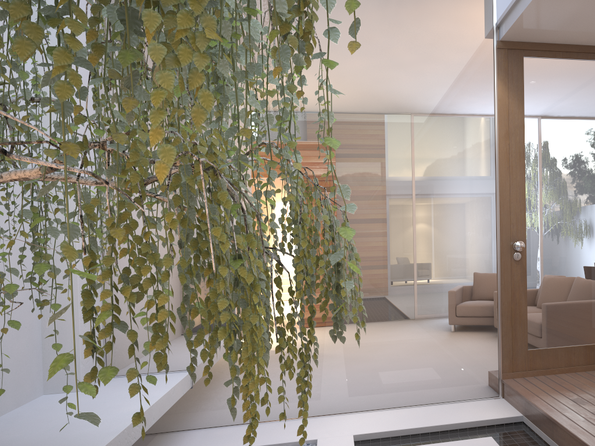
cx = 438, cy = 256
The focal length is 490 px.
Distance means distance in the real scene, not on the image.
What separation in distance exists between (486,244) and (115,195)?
2728 millimetres

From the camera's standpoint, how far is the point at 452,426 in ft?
10.2

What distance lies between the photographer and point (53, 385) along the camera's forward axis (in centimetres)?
272

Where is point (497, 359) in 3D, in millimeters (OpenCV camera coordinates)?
(473, 759, 3574)

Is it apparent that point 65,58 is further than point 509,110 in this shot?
No

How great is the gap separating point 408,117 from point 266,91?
2336 mm

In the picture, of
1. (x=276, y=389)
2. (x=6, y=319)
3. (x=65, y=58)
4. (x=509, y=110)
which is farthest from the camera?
(x=509, y=110)

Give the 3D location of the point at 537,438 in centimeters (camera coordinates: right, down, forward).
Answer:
(64, 110, 294)

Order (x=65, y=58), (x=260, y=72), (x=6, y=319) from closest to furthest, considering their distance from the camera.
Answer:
(x=65, y=58) → (x=260, y=72) → (x=6, y=319)

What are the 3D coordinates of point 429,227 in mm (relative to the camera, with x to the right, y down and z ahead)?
(-42, -203, 3453)

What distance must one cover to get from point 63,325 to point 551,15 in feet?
11.3

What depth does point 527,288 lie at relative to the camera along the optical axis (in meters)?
3.62

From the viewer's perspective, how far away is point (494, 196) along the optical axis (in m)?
3.55

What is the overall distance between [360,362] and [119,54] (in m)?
2.92

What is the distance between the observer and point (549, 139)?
3635 millimetres

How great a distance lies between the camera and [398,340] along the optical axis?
342 cm

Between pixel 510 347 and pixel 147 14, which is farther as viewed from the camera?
pixel 510 347

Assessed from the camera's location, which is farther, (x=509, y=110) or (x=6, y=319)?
(x=509, y=110)

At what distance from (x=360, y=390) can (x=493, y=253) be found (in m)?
1.33

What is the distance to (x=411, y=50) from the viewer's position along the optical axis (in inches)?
134

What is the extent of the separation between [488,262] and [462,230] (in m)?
0.31

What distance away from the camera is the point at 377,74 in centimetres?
336

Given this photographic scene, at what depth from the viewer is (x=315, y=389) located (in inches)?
130
